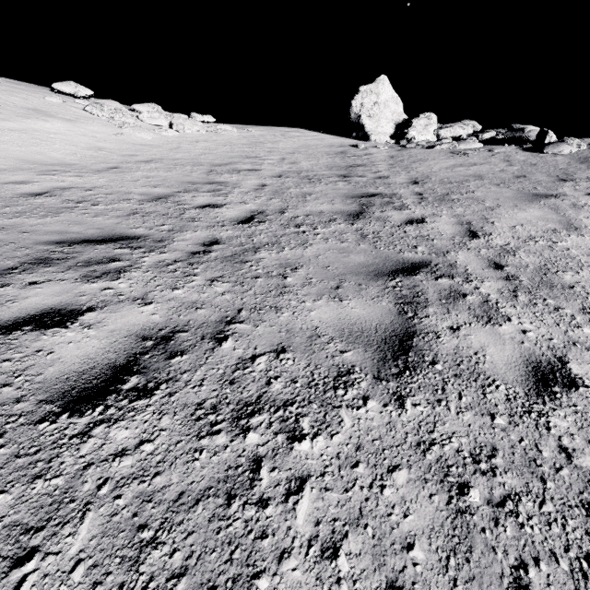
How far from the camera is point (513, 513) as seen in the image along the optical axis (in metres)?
1.45

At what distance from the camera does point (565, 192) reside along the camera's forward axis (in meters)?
7.49

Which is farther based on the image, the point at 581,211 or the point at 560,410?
the point at 581,211

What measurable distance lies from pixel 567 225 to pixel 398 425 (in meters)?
6.41

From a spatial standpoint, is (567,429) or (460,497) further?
(567,429)

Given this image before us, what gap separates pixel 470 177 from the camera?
921 centimetres

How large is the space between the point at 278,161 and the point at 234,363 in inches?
409

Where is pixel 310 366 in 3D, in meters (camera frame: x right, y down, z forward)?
(0.12, 0.54, 2.24)

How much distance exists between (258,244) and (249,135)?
13.0 meters

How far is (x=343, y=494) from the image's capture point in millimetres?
1467

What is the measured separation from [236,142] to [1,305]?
42.0 ft

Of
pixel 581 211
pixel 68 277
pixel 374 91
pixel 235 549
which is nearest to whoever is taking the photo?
pixel 235 549

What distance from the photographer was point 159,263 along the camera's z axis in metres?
3.63

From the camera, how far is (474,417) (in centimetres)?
194

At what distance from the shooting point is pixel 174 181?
7477 mm

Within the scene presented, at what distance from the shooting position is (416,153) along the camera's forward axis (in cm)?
1271

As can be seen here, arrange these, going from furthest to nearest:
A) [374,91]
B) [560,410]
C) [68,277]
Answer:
1. [374,91]
2. [68,277]
3. [560,410]

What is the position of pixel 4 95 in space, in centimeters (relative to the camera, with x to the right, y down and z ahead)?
(-1122, -770, 1138)

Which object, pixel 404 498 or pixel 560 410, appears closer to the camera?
pixel 404 498

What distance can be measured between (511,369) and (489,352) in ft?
0.66

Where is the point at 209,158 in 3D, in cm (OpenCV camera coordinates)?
(-306, -491, 1059)

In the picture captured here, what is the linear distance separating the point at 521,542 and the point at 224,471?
142 cm

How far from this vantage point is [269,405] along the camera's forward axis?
1.92 meters
